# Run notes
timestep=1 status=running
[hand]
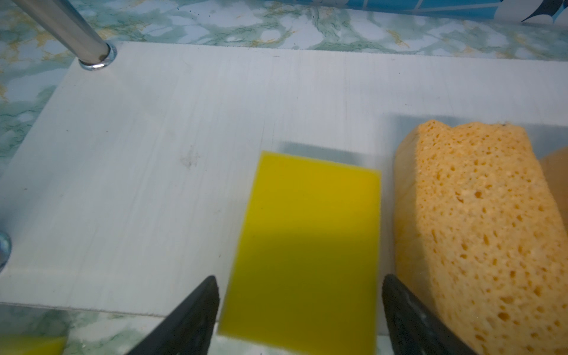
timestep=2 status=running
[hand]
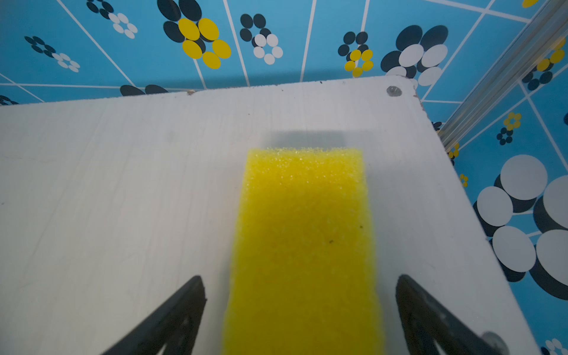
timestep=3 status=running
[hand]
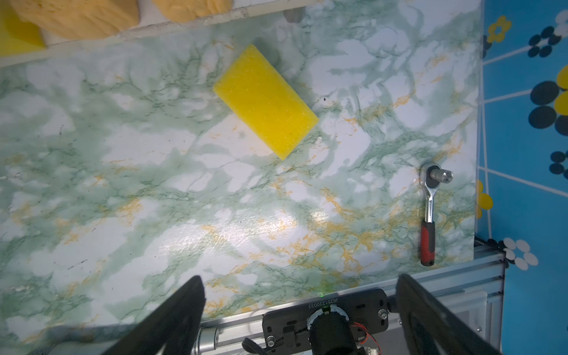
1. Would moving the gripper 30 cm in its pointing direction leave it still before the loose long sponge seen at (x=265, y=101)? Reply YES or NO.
NO
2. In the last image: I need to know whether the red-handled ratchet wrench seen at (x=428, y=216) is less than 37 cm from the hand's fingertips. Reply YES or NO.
YES
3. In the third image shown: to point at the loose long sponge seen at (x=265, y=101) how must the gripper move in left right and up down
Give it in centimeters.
Left 3.7 cm / up 5.1 cm
